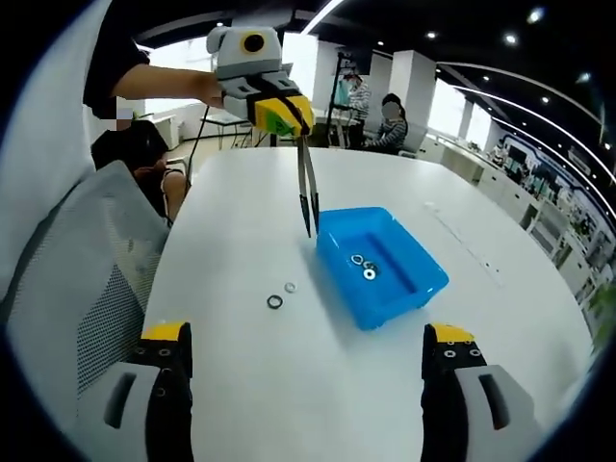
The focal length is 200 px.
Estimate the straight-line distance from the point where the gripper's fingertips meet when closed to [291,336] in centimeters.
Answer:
8.2

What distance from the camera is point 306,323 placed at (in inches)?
8.07

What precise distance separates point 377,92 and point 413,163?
4.045m

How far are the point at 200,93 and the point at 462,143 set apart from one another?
578.5 centimetres

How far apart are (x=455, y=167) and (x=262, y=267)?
3339mm

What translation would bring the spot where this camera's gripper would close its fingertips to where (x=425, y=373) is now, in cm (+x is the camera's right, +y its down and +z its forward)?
(5.1, 0.4, -5.8)

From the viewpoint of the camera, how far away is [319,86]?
3.464 m

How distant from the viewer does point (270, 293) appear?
0.232 m

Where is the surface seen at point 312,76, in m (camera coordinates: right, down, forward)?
(0.065, -3.314, 3.318)

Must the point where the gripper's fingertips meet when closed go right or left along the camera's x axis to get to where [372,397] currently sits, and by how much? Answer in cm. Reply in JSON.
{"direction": "right", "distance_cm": 5.6}

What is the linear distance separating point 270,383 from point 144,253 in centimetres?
26.9

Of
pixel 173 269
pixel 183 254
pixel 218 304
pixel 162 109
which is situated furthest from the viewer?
pixel 162 109

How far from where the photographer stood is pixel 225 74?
15.6 centimetres

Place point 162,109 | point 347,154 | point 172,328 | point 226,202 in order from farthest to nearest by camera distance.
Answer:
1. point 162,109
2. point 347,154
3. point 226,202
4. point 172,328

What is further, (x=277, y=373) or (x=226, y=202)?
(x=226, y=202)

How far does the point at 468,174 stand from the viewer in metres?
2.459

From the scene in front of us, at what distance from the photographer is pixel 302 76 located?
10.792 ft

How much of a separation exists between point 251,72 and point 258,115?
0.089 m

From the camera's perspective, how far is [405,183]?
0.574m

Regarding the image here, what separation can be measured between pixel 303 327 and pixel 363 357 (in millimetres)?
72

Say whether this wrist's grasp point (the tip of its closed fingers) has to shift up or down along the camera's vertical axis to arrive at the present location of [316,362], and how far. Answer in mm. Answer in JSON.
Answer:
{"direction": "down", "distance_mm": 63}

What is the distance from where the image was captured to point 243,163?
1.833 feet

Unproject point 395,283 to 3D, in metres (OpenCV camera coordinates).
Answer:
(0.119, 0.067, 0.258)

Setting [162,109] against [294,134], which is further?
[162,109]

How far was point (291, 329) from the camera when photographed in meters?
0.197

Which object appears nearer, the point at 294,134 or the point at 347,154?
the point at 294,134

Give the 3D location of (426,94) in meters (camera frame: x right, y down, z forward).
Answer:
(2.499, -2.974, 3.014)
